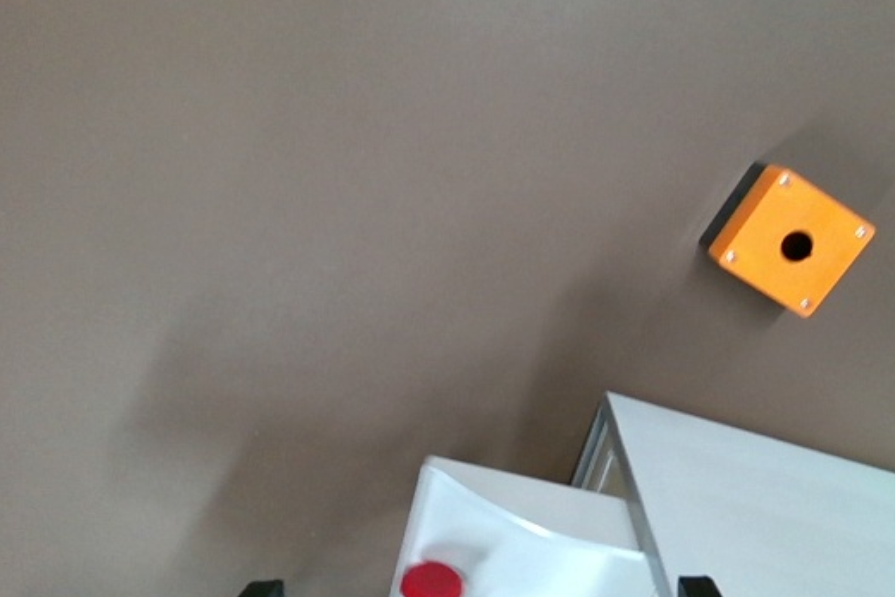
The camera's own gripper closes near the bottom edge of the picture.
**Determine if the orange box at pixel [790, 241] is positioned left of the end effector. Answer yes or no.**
No.

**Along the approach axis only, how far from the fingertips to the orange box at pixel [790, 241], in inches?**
12 inches.

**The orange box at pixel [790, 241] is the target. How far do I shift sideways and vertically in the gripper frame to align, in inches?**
Right 8 inches / up 4 inches.

